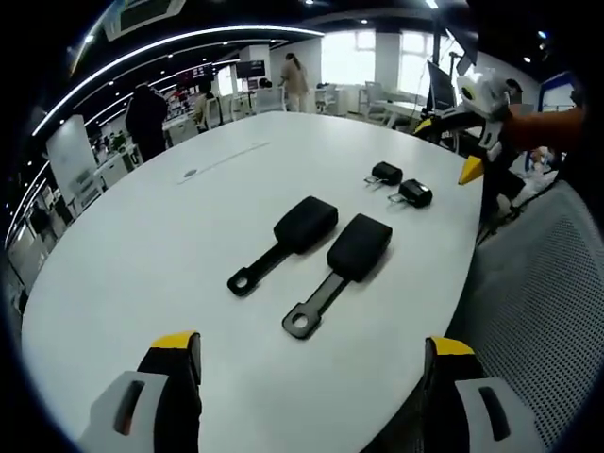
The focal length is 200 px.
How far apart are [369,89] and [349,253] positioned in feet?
12.03

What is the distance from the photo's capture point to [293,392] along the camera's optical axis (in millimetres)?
135

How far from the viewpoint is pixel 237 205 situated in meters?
0.31

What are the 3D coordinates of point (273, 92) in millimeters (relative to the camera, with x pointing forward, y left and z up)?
(2754, 647, 2609)

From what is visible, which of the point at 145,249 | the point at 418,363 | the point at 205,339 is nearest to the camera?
the point at 418,363

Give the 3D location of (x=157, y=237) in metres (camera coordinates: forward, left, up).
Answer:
(0.268, 0.260, 0.006)

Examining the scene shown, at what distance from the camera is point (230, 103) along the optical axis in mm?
2813

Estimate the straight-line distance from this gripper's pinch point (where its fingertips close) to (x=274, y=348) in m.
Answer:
0.07

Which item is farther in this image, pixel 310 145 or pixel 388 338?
pixel 310 145

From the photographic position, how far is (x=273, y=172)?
378 millimetres

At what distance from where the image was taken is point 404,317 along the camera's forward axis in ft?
0.58

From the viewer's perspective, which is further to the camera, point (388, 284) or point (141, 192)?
point (141, 192)

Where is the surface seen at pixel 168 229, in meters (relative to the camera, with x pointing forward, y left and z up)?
(0.278, 0.240, 0.019)

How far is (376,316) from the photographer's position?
0.590ft

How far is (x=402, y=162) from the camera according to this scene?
407 mm

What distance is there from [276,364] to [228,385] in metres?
0.05

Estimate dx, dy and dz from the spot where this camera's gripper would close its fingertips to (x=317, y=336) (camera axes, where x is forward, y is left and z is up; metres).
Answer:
(0.054, -0.003, -0.030)

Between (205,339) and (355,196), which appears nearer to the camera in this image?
(205,339)

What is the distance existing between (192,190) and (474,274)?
1.702 feet

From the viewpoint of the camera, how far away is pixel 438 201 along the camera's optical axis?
30.6cm

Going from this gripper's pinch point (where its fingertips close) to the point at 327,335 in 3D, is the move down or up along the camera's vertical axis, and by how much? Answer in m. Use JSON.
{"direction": "down", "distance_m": 0.029}

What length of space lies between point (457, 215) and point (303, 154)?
349 mm

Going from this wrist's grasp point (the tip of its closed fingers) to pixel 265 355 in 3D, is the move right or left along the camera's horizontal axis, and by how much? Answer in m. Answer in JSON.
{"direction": "left", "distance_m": 0.044}

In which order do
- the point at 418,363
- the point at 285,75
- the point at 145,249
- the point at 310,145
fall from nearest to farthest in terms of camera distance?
the point at 418,363
the point at 145,249
the point at 310,145
the point at 285,75

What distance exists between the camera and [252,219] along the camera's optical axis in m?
0.28

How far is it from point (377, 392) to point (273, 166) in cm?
41.3

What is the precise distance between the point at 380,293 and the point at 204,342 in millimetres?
190
